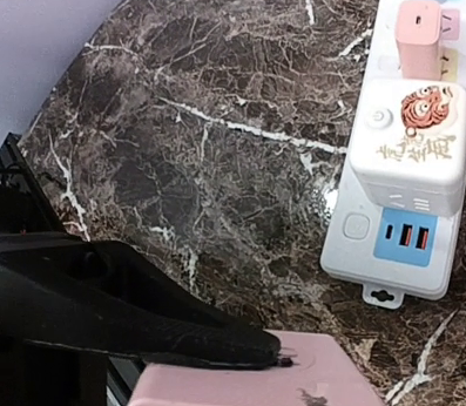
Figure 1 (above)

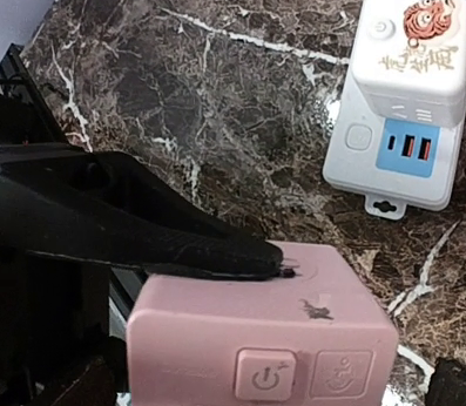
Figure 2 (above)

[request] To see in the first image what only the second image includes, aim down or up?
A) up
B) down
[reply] B)
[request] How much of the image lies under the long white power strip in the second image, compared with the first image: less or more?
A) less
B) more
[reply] B)
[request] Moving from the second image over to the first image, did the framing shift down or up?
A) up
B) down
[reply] A)
